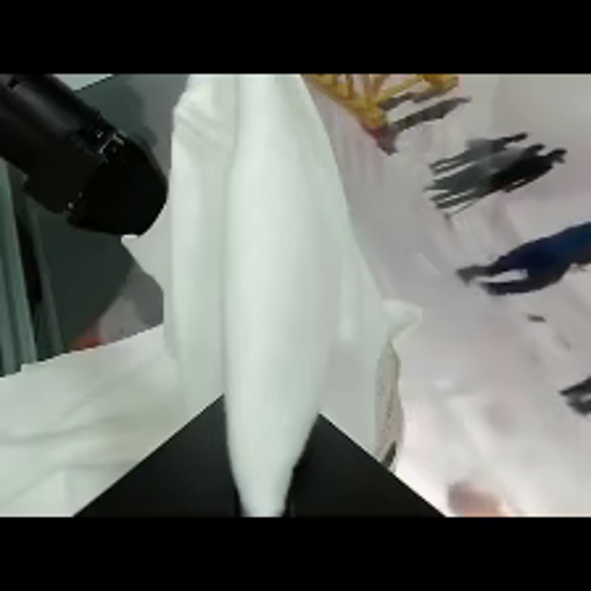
Of the point at [357, 178] and the point at [455, 259], which one is farther from the camera?
A: the point at [357, 178]
B: the point at [455, 259]
A

Of the point at [513, 96] and the point at [463, 278], which one is farther from the camera?
A: the point at [463, 278]
B: the point at [513, 96]
B

Of the point at [35, 222] and the point at [531, 156], which one is farther from the camera?
A: the point at [531, 156]
B: the point at [35, 222]
B

Please tell me the depth of the point at [32, 238] as seen from the camera.
A: 44.3 cm
B: 74.4 cm
B

Find the distance between the point at [463, 278] and the point at [32, 238].
A: 26.7 cm
B: 50.8 cm
B

